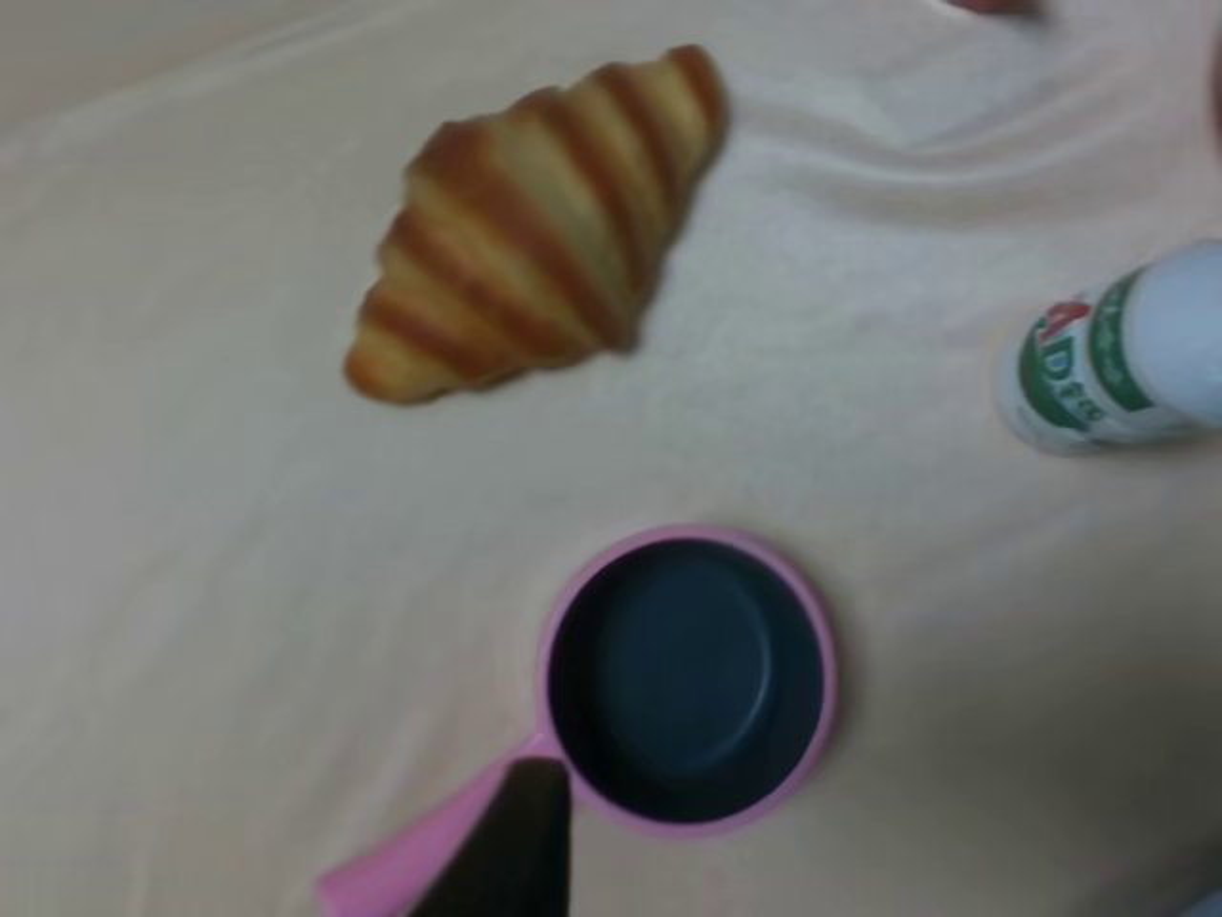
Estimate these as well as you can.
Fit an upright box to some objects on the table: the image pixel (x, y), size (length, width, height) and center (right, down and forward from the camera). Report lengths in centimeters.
1. croissant: [537, 232]; [13.9, 7.7, 5.0]; [-2.0, -6.8, 35.5] cm

